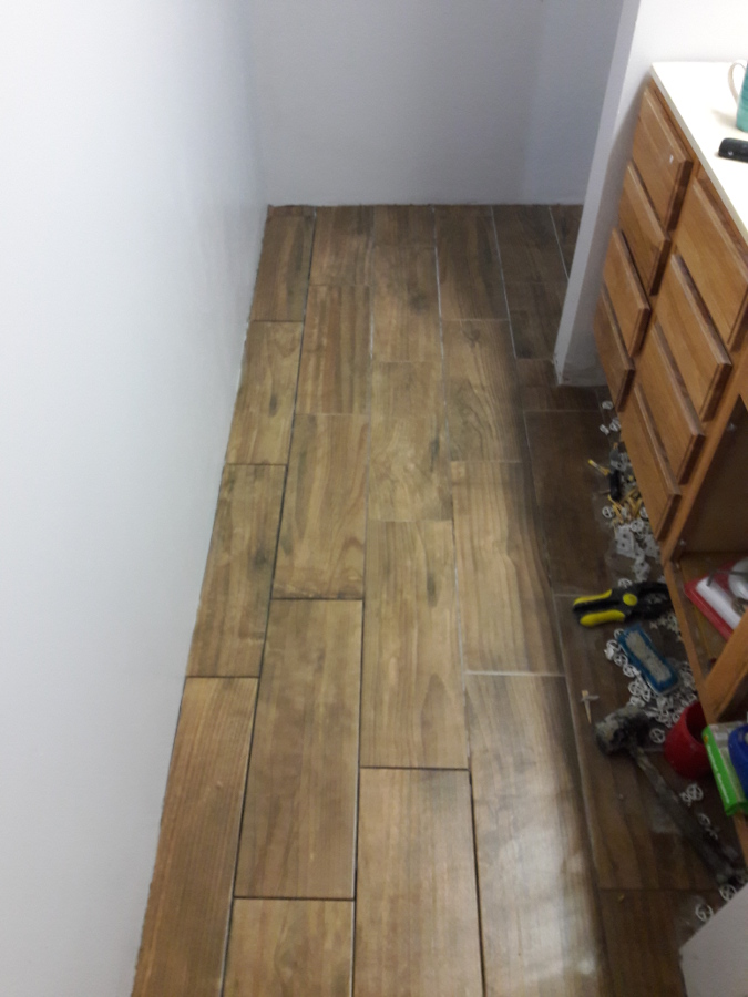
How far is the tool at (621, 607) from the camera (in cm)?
175.3
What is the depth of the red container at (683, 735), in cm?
148.6
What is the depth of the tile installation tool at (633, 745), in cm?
146.8
